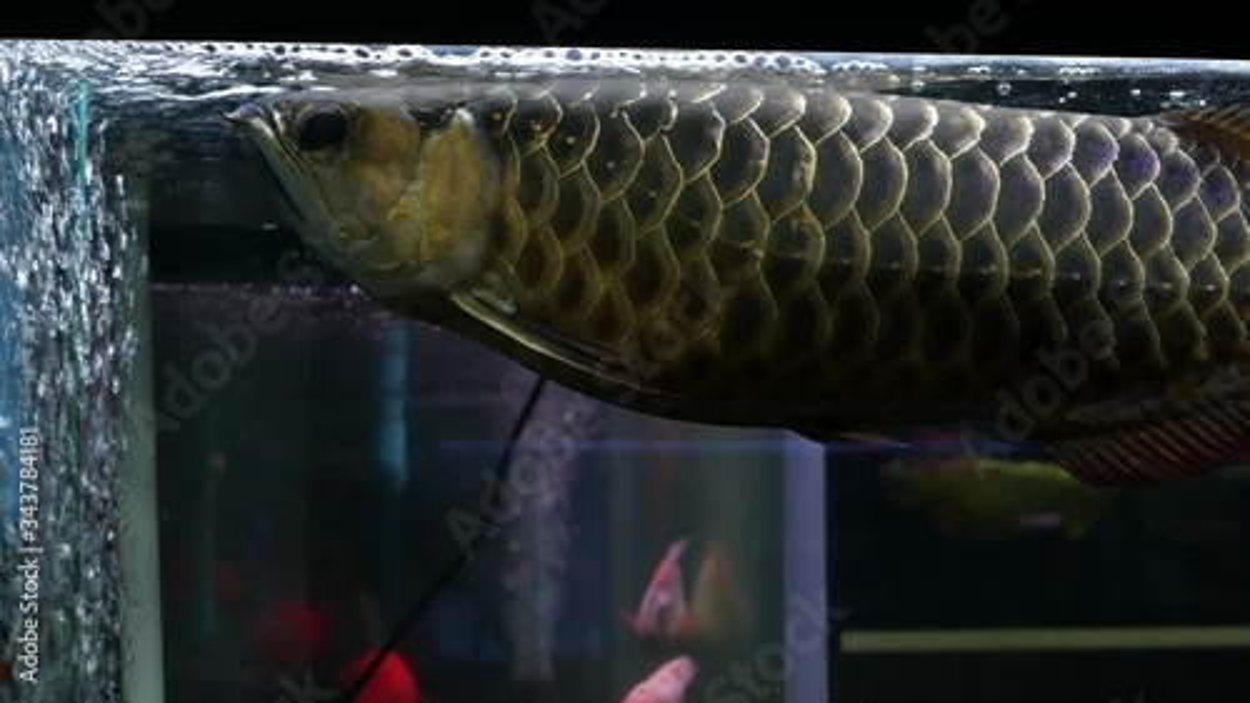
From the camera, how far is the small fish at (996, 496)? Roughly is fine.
The depth is 117cm.

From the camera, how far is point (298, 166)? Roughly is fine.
The depth is 86cm.

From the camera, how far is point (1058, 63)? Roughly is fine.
The depth is 109cm.

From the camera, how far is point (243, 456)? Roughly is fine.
The depth is 126cm.

